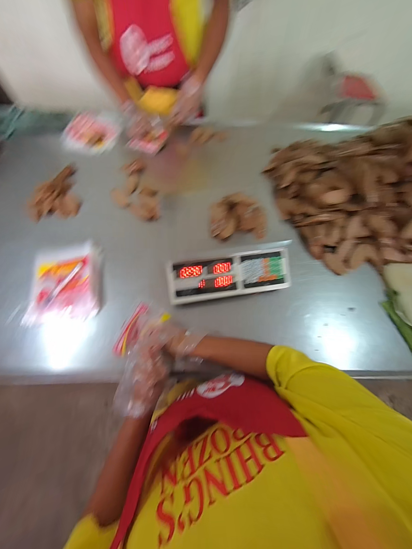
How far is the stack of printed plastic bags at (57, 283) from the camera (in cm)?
50.4
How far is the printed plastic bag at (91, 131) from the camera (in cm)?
81.5
